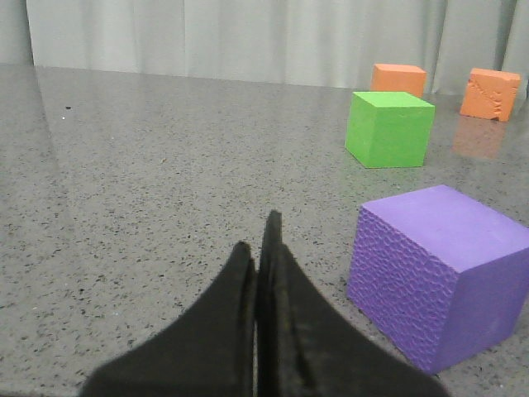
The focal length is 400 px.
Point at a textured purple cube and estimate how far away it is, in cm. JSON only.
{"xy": [437, 273], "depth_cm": 16.6}
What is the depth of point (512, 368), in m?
0.188
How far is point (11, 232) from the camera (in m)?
0.269
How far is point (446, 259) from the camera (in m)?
0.164
